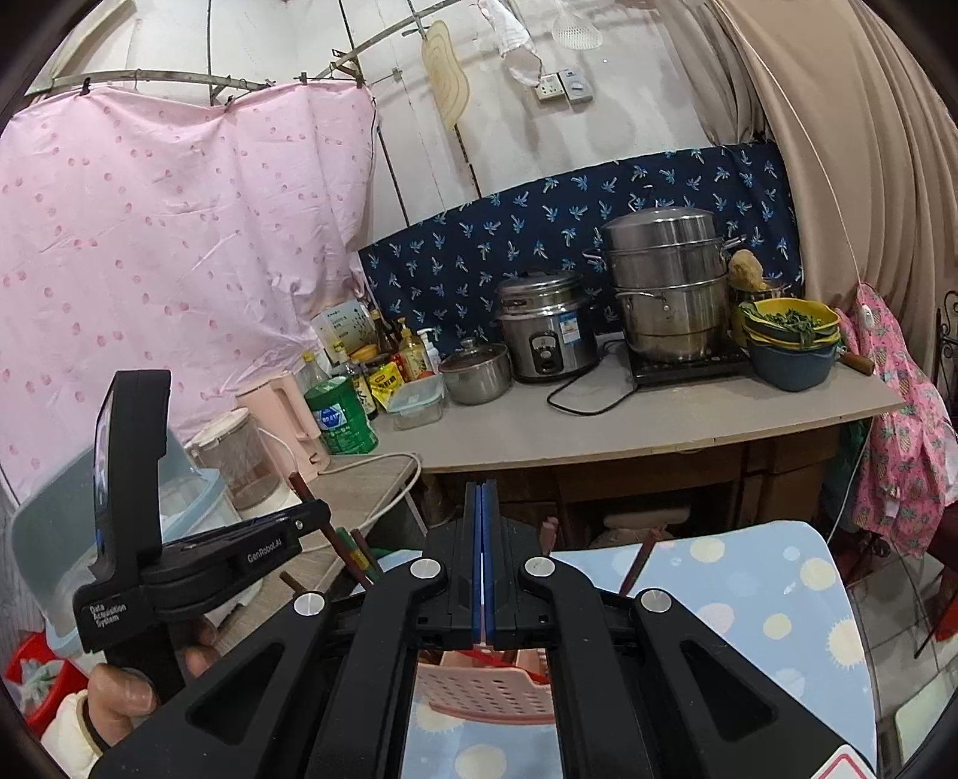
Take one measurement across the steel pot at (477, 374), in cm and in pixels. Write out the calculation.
Actual size ~ 17.2 cm
Edges: (443, 376), (510, 365)
Apparent size = sqrt((510 - 443)**2 + (376 - 365)**2) = 68 px
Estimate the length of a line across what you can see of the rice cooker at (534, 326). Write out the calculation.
Actual size ~ 22.5 cm
Edges: (502, 331), (591, 319)
Apparent size = sqrt((591 - 502)**2 + (331 - 319)**2) = 90 px
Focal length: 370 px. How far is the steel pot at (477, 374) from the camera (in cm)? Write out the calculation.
Depth = focal length * actual size / apparent size = 370 * 17.2 / 68 = 93.6 cm
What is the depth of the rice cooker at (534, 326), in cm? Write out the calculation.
Depth = focal length * actual size / apparent size = 370 * 22.5 / 90 = 92.5 cm
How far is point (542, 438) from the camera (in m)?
0.71
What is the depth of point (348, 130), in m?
0.96
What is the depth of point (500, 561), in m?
0.08
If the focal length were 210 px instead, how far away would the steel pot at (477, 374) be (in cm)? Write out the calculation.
Depth = focal length * actual size / apparent size = 210 * 17.2 / 68 = 53.1 cm
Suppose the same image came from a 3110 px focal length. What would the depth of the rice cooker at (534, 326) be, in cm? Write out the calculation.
Depth = focal length * actual size / apparent size = 3110 * 22.5 / 90 = 777.5 cm
